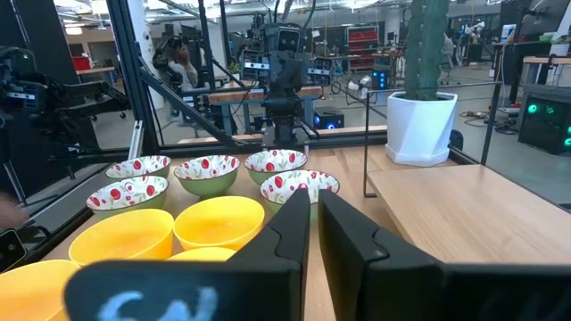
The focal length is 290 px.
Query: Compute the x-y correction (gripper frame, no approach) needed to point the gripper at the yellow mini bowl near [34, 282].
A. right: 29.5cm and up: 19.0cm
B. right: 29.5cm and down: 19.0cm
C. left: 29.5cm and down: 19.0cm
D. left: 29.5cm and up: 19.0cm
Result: C.
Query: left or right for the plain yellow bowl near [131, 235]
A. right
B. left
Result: B.
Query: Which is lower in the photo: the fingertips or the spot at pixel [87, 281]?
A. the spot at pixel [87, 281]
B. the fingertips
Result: A.
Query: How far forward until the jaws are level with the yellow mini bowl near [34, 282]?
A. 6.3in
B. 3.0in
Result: A.
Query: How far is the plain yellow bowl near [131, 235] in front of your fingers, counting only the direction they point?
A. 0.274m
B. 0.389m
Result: A.
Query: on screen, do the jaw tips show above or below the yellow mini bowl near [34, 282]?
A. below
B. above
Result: B.
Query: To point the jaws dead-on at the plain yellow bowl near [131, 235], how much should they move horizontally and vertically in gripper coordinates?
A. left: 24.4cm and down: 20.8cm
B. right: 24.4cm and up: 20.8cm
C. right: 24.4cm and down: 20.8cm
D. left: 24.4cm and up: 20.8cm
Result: A.
